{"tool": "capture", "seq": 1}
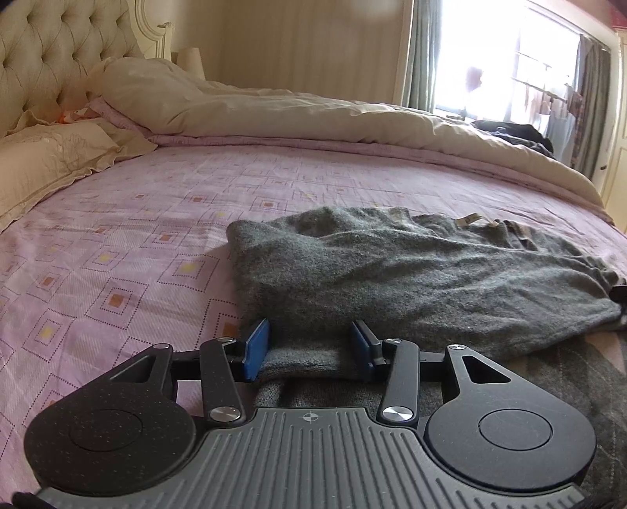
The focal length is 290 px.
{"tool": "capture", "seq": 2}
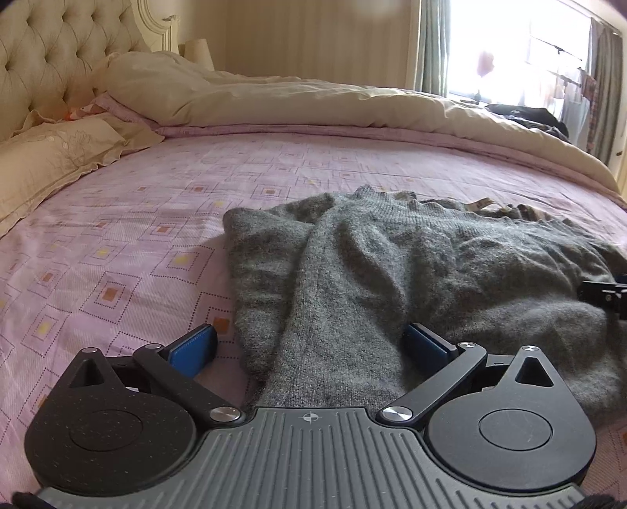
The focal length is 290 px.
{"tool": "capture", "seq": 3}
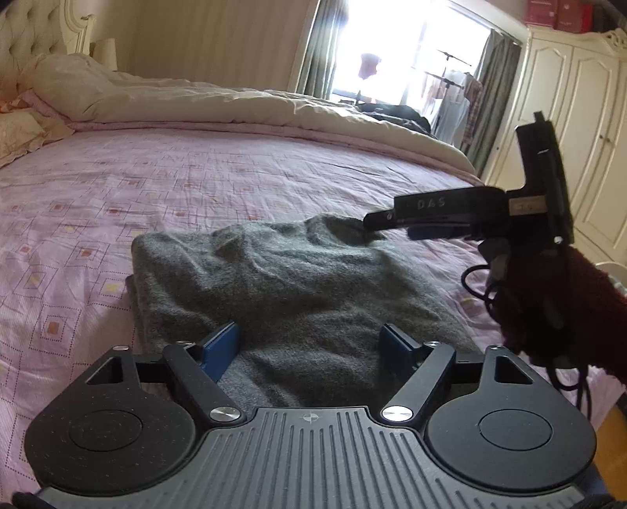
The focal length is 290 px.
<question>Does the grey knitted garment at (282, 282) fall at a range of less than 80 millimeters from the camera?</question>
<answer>no</answer>
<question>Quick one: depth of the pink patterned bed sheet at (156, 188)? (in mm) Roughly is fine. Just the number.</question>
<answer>331</answer>
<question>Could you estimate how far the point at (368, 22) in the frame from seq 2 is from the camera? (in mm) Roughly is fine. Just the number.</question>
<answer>1498</answer>
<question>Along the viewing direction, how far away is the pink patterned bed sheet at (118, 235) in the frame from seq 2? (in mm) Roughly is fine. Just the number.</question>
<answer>217</answer>
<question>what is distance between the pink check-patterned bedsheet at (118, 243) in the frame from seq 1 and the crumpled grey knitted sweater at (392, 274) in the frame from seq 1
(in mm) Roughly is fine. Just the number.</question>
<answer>224</answer>
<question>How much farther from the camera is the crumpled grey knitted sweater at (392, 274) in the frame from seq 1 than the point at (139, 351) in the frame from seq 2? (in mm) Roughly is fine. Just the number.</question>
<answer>95</answer>
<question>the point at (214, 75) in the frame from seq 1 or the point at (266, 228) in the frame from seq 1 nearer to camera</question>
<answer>point at (266, 228) in the frame from seq 1</answer>
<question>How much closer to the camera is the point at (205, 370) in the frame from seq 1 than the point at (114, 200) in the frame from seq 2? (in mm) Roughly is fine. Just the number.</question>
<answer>198</answer>
